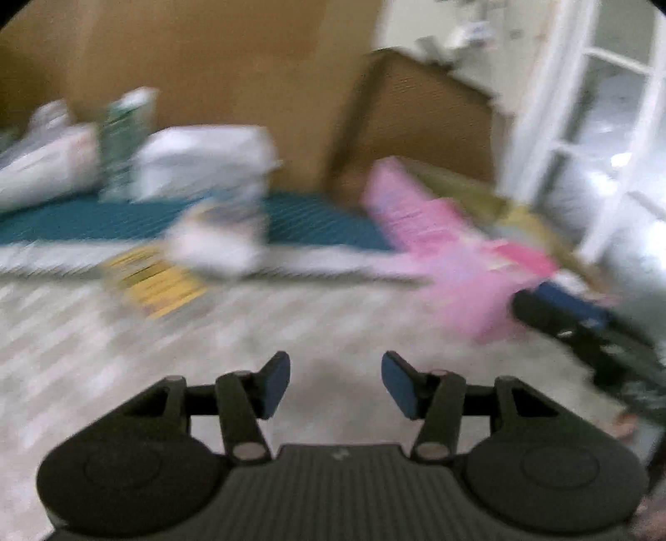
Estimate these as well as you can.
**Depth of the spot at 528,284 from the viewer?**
~0.213 m

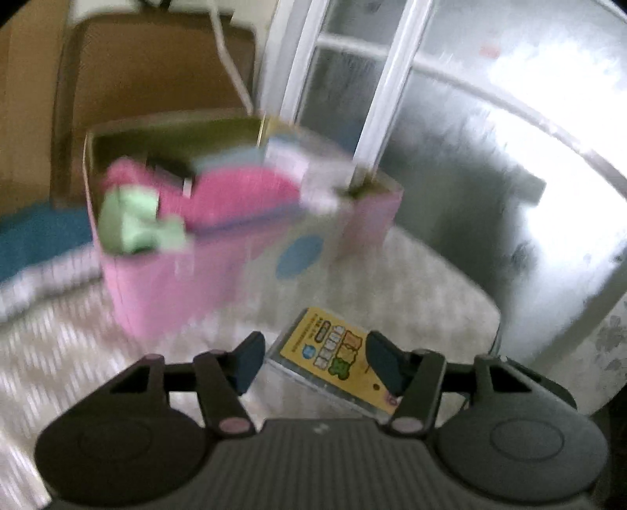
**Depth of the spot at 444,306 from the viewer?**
~0.285 m

